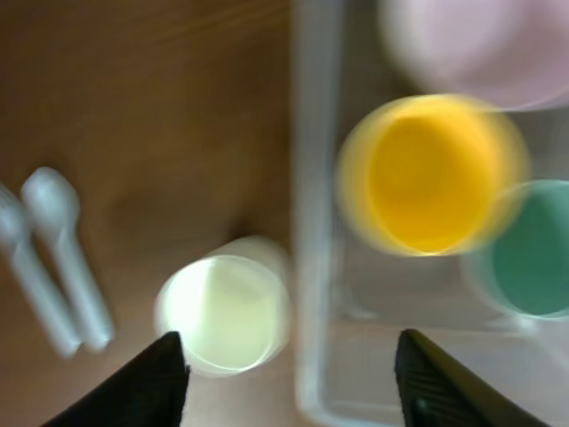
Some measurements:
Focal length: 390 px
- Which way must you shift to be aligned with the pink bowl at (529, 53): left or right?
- Hmm, right.
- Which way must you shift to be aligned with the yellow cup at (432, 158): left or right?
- Hmm, right.
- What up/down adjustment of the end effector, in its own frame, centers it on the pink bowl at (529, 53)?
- Move 5.8 cm up.
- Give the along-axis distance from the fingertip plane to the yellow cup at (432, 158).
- 11.7 cm from the fingertips.
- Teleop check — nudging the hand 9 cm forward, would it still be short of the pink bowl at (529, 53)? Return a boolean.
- True
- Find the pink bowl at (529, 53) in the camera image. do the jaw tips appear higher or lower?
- In the camera image, the jaw tips appear lower than the pink bowl at (529, 53).
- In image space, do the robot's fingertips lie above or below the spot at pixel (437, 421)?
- In the picture, the robot's fingertips are above the spot at pixel (437, 421).
